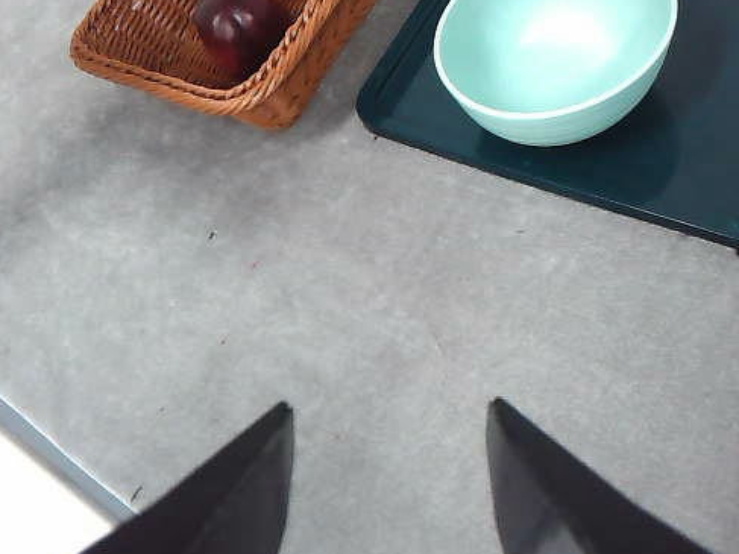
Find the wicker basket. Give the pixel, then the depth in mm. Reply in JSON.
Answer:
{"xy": [144, 17], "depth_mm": 513}

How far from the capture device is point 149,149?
50.0cm

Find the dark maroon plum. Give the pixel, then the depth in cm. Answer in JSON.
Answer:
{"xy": [240, 22], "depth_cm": 43.6}

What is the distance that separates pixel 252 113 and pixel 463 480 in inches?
10.10

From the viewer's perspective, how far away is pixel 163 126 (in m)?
0.506

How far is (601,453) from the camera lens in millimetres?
302

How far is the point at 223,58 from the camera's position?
453 millimetres

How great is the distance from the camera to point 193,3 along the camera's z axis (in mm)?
535

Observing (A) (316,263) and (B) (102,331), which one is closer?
(A) (316,263)

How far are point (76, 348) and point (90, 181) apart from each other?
135 millimetres

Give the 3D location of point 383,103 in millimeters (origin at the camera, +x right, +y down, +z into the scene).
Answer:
(9, -111, 435)

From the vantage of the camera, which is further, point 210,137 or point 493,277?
point 210,137

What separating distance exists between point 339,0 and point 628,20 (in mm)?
178

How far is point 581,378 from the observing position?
31.9 cm

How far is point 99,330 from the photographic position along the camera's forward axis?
1.444ft

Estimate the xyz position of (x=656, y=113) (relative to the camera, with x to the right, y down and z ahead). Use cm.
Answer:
(15.4, -8.8, 36.3)

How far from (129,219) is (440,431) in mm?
271

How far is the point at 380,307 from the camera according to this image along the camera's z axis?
373 millimetres

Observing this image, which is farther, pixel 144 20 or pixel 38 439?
pixel 144 20
